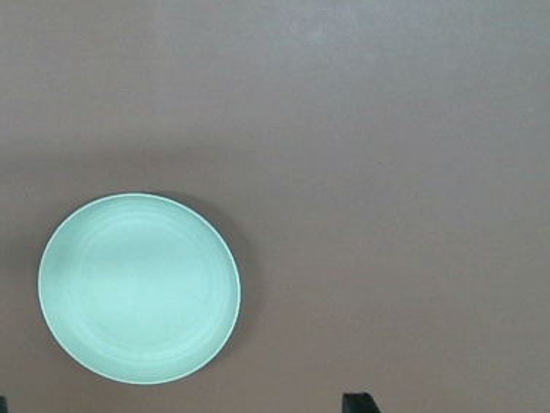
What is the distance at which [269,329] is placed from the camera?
0.653 metres

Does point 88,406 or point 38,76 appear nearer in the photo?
point 38,76

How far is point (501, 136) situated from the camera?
61.3cm

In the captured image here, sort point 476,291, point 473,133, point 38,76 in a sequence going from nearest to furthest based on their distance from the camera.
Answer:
point 38,76
point 473,133
point 476,291

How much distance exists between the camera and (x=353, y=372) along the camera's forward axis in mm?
671

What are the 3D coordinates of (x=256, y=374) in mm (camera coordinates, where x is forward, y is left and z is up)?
(666, 23, -197)

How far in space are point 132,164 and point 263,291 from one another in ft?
0.669

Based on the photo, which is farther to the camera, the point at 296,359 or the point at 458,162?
the point at 296,359

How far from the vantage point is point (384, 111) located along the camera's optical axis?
0.601 m

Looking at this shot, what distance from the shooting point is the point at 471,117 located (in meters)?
0.607

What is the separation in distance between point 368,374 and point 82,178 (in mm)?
396

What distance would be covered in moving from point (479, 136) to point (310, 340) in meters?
0.289

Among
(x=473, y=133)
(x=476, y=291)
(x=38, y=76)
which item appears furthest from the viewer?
(x=476, y=291)

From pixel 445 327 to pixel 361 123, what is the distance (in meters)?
0.253

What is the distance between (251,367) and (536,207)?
0.359 meters

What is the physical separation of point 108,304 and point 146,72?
26.2cm

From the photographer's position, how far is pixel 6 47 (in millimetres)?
563

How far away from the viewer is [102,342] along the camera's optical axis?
2.082ft

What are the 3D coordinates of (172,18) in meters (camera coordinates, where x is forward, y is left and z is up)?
(0.566, 0.105, 0.193)

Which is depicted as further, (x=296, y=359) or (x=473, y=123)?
(x=296, y=359)

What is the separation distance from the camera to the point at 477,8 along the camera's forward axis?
581 millimetres

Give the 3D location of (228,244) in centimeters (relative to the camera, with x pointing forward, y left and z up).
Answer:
(62.6, 5.3, -4.2)

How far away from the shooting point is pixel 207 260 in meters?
0.618
